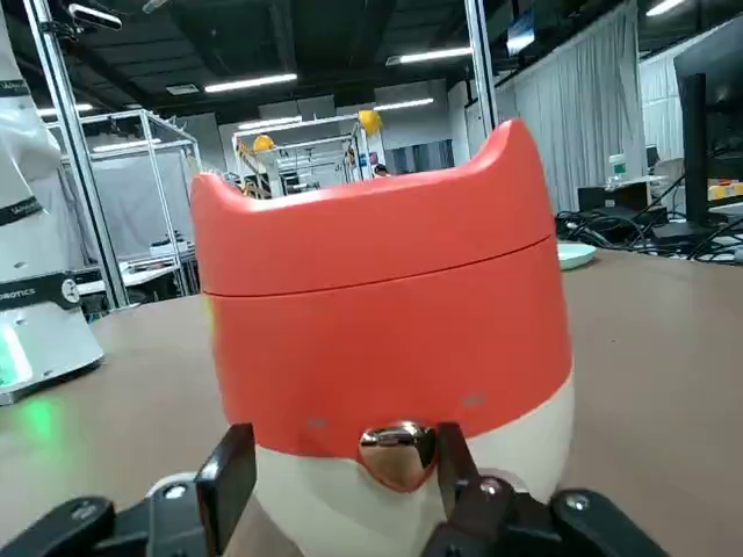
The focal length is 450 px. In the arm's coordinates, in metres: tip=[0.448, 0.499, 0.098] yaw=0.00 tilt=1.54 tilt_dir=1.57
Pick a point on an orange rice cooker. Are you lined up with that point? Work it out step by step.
Orange rice cooker: pixel (396, 360)
Going straight down, the gripper lands at: (348, 437)
Offset right in the image ≈ 0.021 m
Offset up in the image ≈ 0.001 m
Image right, in the arm's axes = (cos(yaw), sin(yaw)) = (cos(0.00), sin(0.00)) = (1.000, 0.000)
Image up, in the arm's axes = (-sin(yaw), cos(yaw)) = (0.000, 1.000)
Move = offset right × image right + offset up × image up = 0.021 × (1.000, 0.000) + 0.001 × (0.000, 1.000) = (0.021, 0.001) m
Goal = tip + move = (0.448, 0.499) + (0.021, 0.001) = (0.469, 0.500) m
Distance to move = √(0.021² + 0.001²) = 0.021 m
Lined up (within 0.02 m)? 0.021 ≥ 0.02, so no
